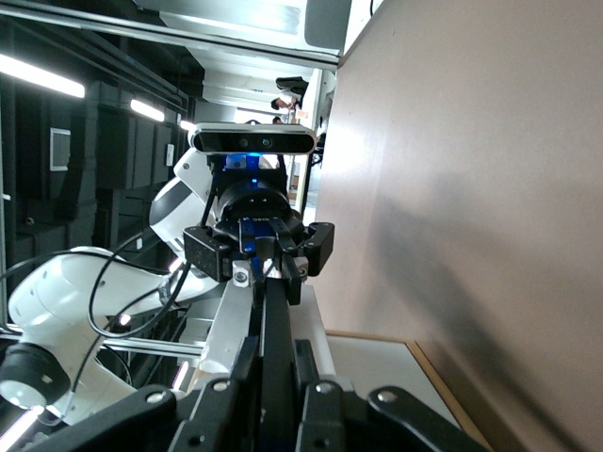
Which of the two, point (272, 127) or the handle at (274, 315), is further from the camera?
point (272, 127)
Estimate how far from the lens point (174, 187) is. Measure in centimetres.
44.2 cm
Looking at this photo, what's the depth of point (572, 20) in centimetres?
22.1 cm
